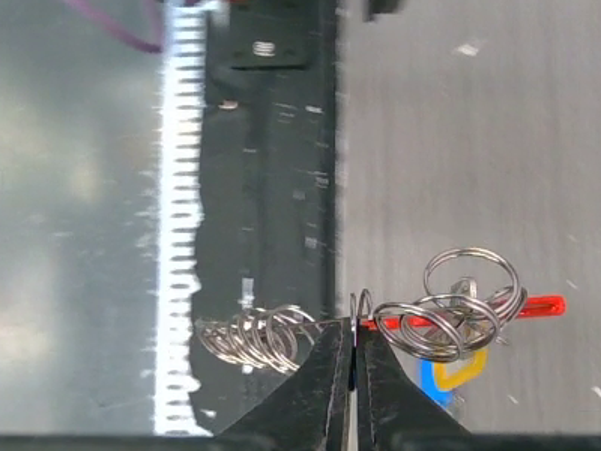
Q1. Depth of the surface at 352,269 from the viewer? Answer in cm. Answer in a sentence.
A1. I'd estimate 44.3 centimeters.

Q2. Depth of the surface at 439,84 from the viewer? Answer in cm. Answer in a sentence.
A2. I'd estimate 45.8 centimeters.

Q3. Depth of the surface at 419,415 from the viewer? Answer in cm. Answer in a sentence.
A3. I'd estimate 8.3 centimeters.

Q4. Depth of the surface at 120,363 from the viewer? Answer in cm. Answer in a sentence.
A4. I'd estimate 45.9 centimeters.

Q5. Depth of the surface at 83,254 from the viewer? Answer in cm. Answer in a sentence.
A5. I'd estimate 48.0 centimeters.

